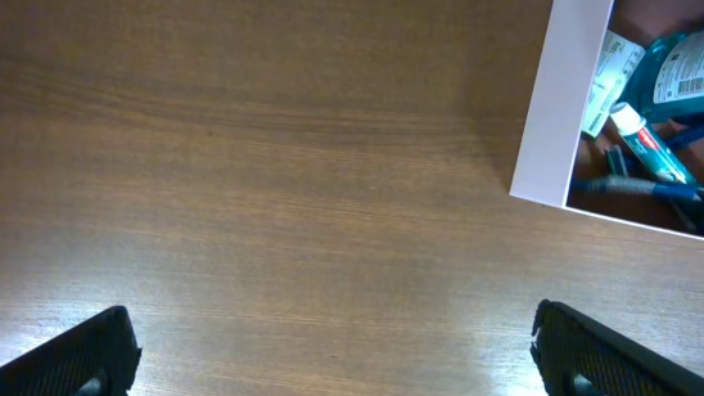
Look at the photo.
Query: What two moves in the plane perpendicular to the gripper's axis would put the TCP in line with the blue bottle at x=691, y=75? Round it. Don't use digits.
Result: twenty-six centimetres to the right, one centimetre up
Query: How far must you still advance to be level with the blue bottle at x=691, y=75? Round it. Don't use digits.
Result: twenty-four centimetres
